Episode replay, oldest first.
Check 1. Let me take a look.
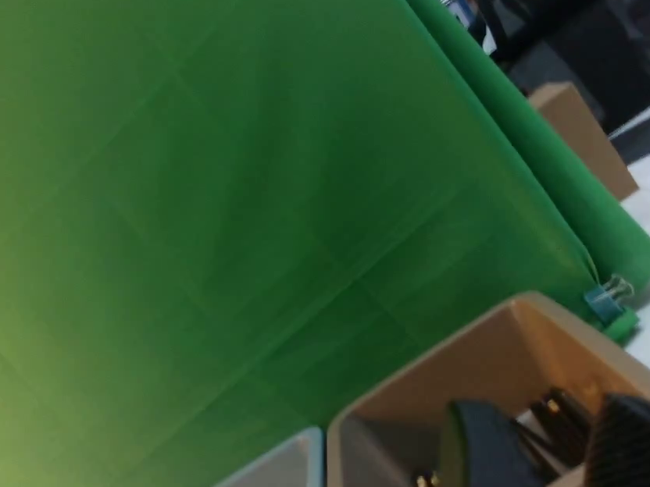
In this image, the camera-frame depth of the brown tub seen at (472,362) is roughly 641 mm.
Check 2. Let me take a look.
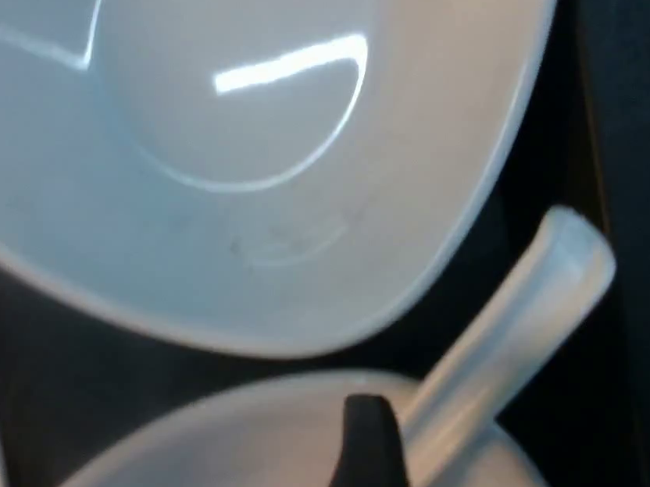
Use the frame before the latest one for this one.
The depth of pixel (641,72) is 1569 mm.
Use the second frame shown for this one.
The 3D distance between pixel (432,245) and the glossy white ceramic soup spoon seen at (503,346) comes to 29 mm.
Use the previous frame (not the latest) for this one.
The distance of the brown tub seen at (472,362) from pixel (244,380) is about 215 mm.
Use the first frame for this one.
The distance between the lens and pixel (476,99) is 626 mm.
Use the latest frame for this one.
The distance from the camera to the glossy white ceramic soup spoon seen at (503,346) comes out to 132 mm.
